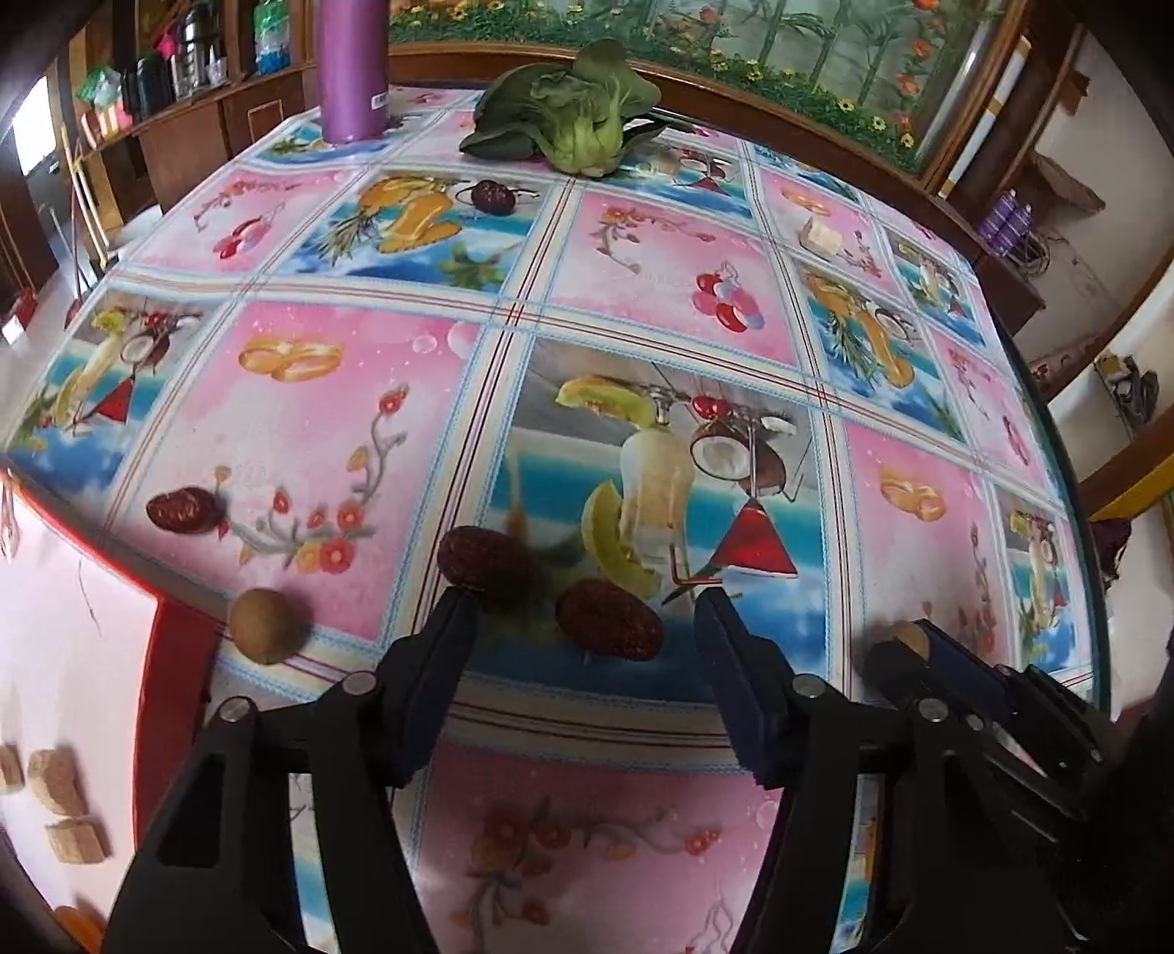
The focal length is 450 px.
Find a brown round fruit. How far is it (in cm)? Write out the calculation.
Position in the image: (601, 617)
Edges: (561, 595), (658, 650)
Size in the image = √((658 − 561)² + (650 − 595)²) = 112 px
Real size ≈ 3.1 cm
Distance = focal length × real size / size in the image = 450 × 3.1 / 112 = 12.5 cm
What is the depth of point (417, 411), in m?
0.150
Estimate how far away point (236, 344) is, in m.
0.150
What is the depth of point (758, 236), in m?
0.262
